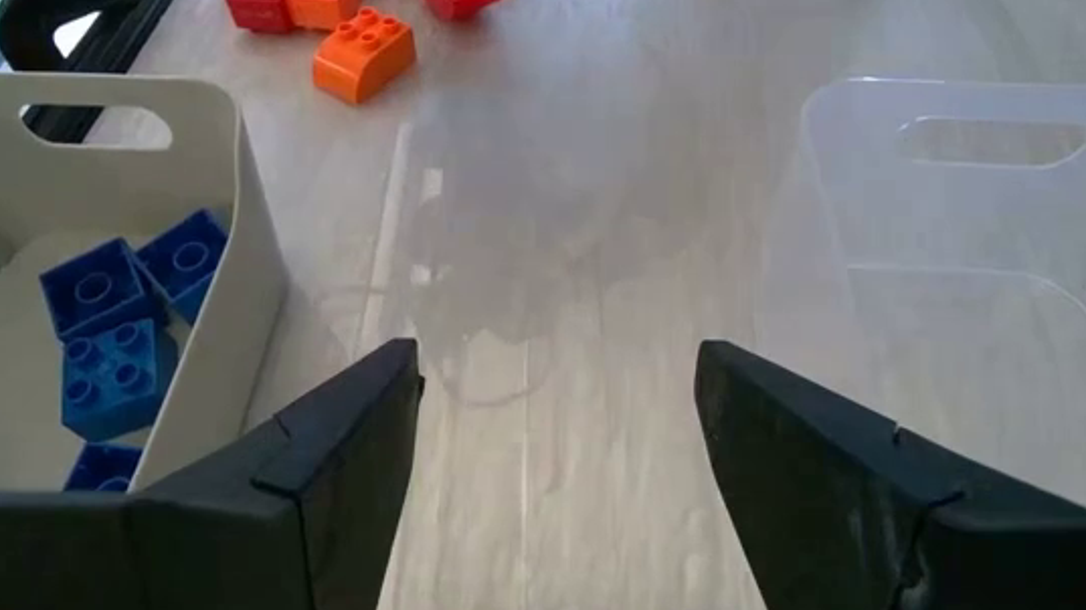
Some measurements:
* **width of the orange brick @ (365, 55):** 5.2cm
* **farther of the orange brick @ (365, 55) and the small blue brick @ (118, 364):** the orange brick
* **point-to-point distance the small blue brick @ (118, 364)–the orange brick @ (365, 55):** 18.4cm
